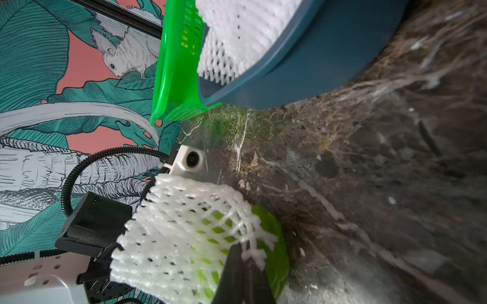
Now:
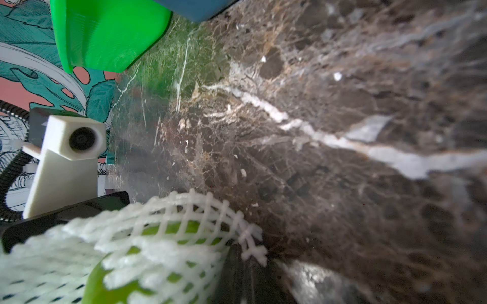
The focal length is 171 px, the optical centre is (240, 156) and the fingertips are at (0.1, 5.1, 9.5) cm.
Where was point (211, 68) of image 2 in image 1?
[269, 146]
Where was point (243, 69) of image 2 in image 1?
[299, 158]
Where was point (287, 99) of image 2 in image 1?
[343, 201]
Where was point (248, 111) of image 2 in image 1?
[305, 197]
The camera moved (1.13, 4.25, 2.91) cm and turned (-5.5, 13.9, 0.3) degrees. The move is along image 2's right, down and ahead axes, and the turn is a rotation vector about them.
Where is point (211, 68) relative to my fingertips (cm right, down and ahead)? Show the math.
Match in image 1: (269, 146)
Lens distortion: small
Corrected for the turn = (269, 146) rotated by (5.5, -13.9, -0.3) degrees = (227, 129)
Parallax in y = 129 - 68 = 61 px
Pixels from centre = 129 - 156 = -27 px
Depth = (focal length * move down - pixels from centre * move ahead) / parallax = (171 * 4.25 - (-27) * 2.91) / 61 = (726.75 - (-78.57)) / 61 = 805.32 / 61 = 13.2 cm
Right of the camera: about -2.2 cm
Down from the camera: about -6.3 cm
From the fingertips = (right, down, depth) - fingertips = (-2.2, -6.3, 13.2) - (0.1, 5.1, 9.5) = (-2.3, -11.4, 3.7) cm
Would the fingertips close on that exact spot? no
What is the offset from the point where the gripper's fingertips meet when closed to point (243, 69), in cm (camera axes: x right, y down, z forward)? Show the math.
Match in image 1: (299, 158)
Lens distortion: small, but non-square pixels can throw off triangulation
Estimated depth: about 11.5 cm
Right of the camera: about 0.1 cm
Down from the camera: about -5.5 cm
From the fingertips = (right, down, depth) - fingertips = (0.1, -5.5, 11.5) - (0.1, 5.1, 9.5) = (0.0, -10.6, 2.0) cm
Would the fingertips close on that exact spot? no
